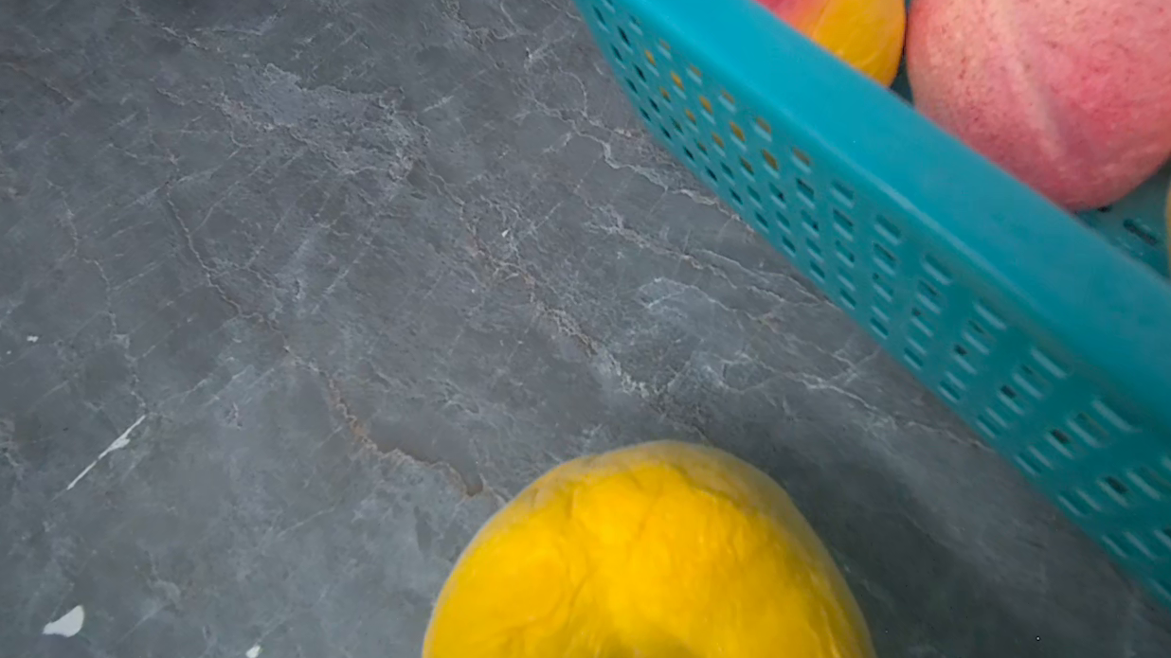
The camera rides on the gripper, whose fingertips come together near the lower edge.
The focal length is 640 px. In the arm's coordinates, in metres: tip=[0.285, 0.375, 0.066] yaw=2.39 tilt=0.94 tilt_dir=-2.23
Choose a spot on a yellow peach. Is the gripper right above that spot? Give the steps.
Yellow peach: pixel (649, 582)
Spot straight below the gripper: (664, 656)
Gap right in the picture ≈ -0.002 m
Gap up in the picture ≈ 0.009 m
Picture right, in the arm's axes = (cos(yaw), sin(yaw)) = (cos(2.39), sin(2.39)) = (-0.731, 0.683)
Picture up, in the arm's axes = (-sin(yaw), cos(yaw)) = (-0.683, -0.731)
Move = gap right × picture right + gap up × picture up = -0.002 × (-0.731, 0.683) + 0.009 × (-0.683, -0.731) = (-0.005, -0.008) m
Target = tip + move = (0.285, 0.375) + (-0.005, -0.008) = (0.280, 0.367) m
Length of the move = √((-0.005)² + (-0.008)²) = 0.009 m
Lined up (within 0.02 m)? 0.009 < 0.02, so yes
